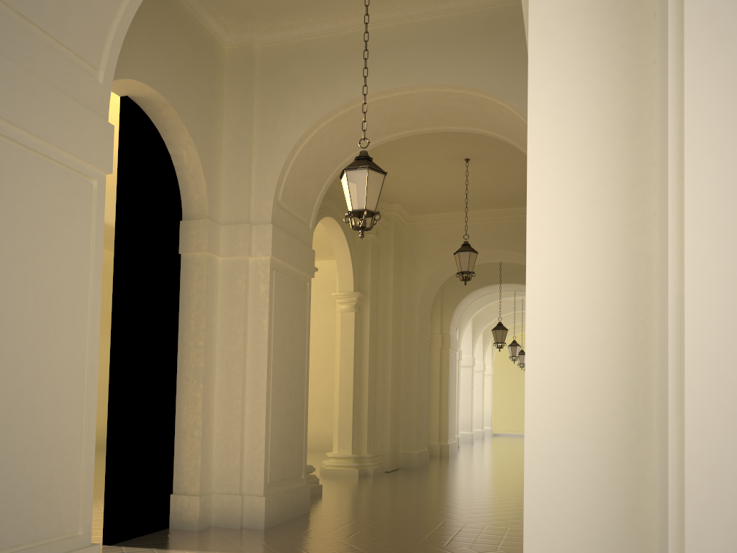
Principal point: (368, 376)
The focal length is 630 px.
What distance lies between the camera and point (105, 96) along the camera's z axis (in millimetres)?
5370

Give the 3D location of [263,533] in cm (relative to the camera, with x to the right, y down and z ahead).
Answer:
(-131, 196, 791)

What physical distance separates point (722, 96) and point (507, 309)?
2738cm

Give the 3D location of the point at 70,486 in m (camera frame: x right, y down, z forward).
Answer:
(-2.38, 0.87, 5.03)

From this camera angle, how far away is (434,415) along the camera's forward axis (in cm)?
2066

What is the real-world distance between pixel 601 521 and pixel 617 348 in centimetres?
76

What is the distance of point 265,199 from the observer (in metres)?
8.42

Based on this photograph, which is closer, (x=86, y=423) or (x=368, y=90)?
(x=86, y=423)

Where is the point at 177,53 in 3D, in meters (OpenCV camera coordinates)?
(-2.28, -3.87, 7.54)

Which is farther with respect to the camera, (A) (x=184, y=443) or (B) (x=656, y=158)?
(A) (x=184, y=443)

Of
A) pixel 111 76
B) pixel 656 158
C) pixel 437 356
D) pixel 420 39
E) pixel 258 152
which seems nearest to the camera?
pixel 656 158

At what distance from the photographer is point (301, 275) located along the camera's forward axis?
9.31 metres

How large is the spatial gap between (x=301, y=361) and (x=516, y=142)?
430cm

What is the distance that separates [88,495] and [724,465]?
4.70 meters

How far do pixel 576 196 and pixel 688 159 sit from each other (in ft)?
1.84

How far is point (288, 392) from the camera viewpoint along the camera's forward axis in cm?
893

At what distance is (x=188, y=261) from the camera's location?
27.1 ft

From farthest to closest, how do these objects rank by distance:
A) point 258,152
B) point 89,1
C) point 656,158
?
point 258,152
point 89,1
point 656,158

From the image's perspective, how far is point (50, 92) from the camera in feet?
15.7

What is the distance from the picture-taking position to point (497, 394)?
138 feet

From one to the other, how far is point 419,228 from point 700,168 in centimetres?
1455

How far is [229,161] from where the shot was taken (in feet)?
27.9

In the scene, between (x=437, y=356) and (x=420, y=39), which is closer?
(x=420, y=39)
